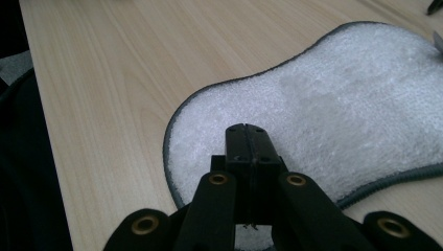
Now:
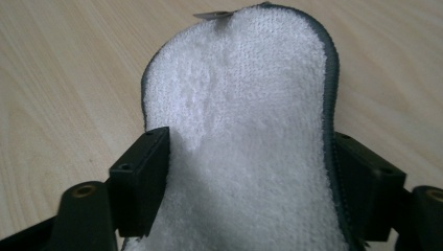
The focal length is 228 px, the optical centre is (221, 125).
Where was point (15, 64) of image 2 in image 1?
[165, 109]
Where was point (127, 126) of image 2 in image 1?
hidden
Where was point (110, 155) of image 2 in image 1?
hidden
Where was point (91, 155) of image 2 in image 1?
hidden
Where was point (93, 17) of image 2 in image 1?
[238, 66]
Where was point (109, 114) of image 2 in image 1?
hidden
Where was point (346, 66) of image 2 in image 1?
out of view
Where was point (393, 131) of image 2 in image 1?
out of view
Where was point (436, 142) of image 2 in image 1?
out of view
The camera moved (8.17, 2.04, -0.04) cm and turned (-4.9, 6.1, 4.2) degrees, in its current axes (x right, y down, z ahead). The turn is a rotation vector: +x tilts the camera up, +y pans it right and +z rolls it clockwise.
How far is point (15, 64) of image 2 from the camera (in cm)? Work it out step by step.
Match in image 1: (165, 109)
Lens distortion: small
With the camera's turn undone = (165, 109) rotated by (4.9, -6.1, -4.2) degrees = (136, 94)
Disparity in x = 136 - 15 = 121 px
Pixels from centre = 136 - 221 = -85 px
Depth = (focal length * move right - pixels from centre * move ahead) / disparity = (228 * 8.17 - (-85) * (-0.04)) / 121 = (1862.76 - 3.4) / 121 = 1859.36 / 121 = 15.4 cm
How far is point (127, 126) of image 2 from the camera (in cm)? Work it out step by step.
Match in image 1: hidden, so can't triangulate
Depth by eye: about 12.7 cm
